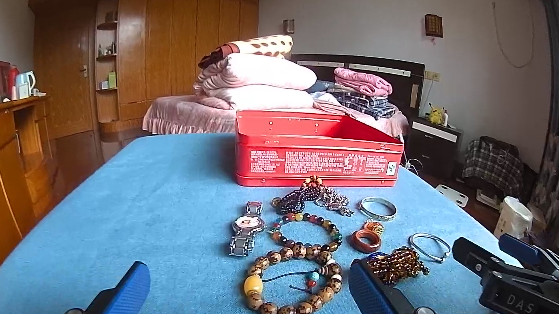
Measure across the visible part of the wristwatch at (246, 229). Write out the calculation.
Real span: about 2.4 cm
Edge pixels: (233, 221), (255, 234)
Span in the image = sqrt((255 - 233)^2 + (234 - 221)^2) = 26 px
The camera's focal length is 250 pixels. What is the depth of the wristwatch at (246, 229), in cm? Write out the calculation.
Depth = focal length * real span / span in the image = 250 * 2.4 / 26 = 23.1 cm
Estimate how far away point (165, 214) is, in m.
0.255
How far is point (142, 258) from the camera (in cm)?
19.0
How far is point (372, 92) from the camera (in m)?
1.600
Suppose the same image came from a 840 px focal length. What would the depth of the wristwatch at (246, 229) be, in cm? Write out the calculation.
Depth = focal length * real span / span in the image = 840 * 2.4 / 26 = 77.5 cm
